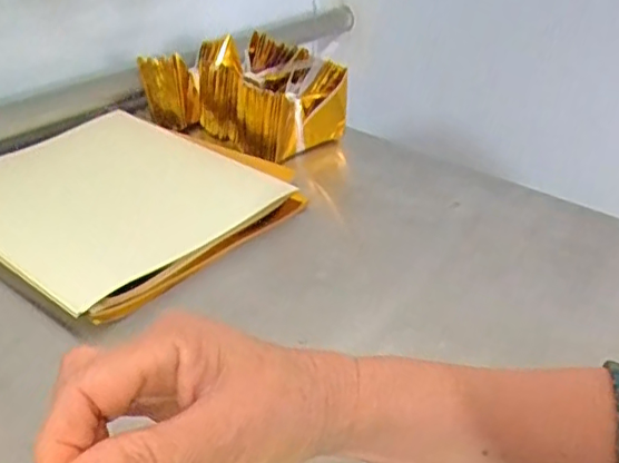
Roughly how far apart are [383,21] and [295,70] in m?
0.250

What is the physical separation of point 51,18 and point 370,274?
432 mm

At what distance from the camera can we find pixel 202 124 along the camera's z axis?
676 millimetres

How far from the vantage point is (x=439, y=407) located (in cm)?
27.8

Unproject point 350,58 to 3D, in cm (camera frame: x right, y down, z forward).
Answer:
(6.1, -26.0, 97.4)

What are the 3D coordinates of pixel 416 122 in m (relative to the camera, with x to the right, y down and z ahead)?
(0.167, -0.169, 1.007)

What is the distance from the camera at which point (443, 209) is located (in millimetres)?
543

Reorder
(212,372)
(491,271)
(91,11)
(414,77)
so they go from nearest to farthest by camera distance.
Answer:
(212,372) < (491,271) < (91,11) < (414,77)

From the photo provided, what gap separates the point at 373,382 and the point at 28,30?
551 millimetres

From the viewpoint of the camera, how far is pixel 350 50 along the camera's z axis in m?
0.956

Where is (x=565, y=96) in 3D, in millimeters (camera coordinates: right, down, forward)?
(279, -148, 708)

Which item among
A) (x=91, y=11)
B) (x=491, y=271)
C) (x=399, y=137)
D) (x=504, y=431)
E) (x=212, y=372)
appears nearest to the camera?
(x=212, y=372)

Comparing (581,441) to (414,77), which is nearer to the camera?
(581,441)

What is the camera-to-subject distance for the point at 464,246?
50.2 centimetres

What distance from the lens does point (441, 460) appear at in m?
0.282

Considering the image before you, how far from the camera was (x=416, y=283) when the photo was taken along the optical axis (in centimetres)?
46.7

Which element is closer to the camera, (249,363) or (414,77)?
(249,363)

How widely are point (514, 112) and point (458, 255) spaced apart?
14.68 inches

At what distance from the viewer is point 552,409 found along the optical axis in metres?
0.284

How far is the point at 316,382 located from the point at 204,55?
52.2 centimetres

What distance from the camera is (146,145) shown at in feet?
2.012

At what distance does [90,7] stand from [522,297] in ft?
1.655

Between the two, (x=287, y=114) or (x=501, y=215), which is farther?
(x=287, y=114)
